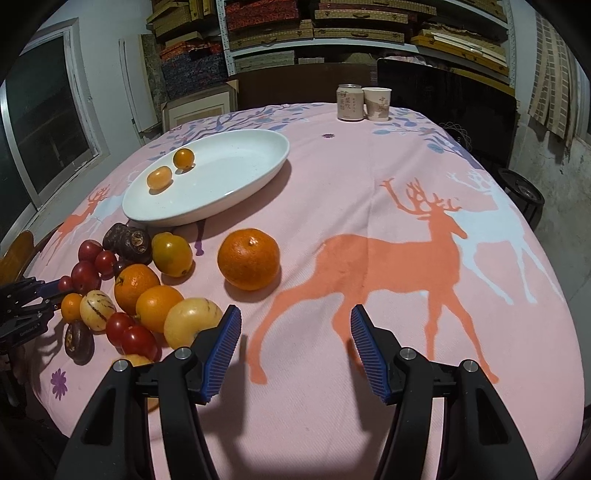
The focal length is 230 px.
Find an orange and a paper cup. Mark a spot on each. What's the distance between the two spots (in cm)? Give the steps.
Orange: pixel (249, 254), depth ~ 15.5 cm
Paper cup: pixel (376, 97), depth ~ 41.9 cm
Gap in the image plane ~ 42.3 cm
Depth gap = 41.9 - 15.5 = 26.4 cm
Distance = sqrt(gap in the image plane**2 + depth gap**2) = sqrt(42.3**2 + 26.4**2) = 49.9 cm
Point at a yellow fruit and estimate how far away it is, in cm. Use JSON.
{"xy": [191, 315], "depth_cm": 12.5}
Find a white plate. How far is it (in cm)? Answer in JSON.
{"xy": [235, 164], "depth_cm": 32.8}
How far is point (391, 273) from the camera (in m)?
0.173
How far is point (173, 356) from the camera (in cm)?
6.9
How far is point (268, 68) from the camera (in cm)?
106.6
